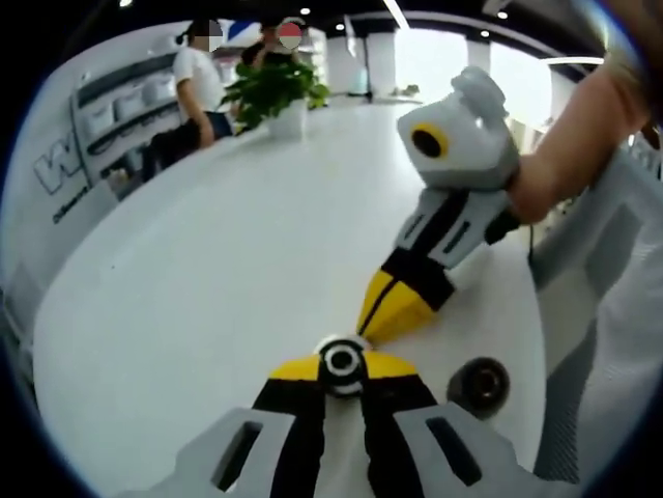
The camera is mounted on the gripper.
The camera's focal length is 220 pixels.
(1) Say the depth of the point at x=226, y=168.
Solution: roughly 49.9 centimetres
(2) How far would I have to move to get from the point at x=316, y=358 to the point at x=277, y=259 in a straight line?
Solution: roughly 13.3 centimetres
(3) What's the camera depth reading for the point at x=358, y=299?
Solution: roughly 17.6 centimetres
